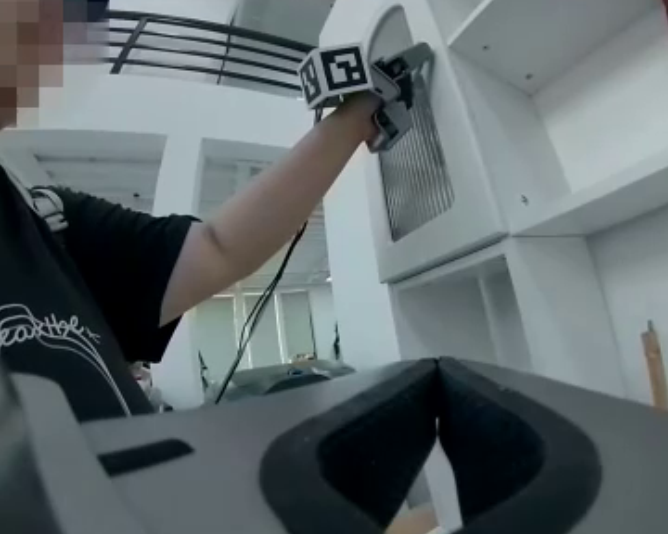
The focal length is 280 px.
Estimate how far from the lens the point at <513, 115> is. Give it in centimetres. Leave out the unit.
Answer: 33.9
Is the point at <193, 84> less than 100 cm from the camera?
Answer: Nope
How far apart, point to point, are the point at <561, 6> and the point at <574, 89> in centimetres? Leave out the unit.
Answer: 16.2
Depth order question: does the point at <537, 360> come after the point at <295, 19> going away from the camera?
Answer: Nope
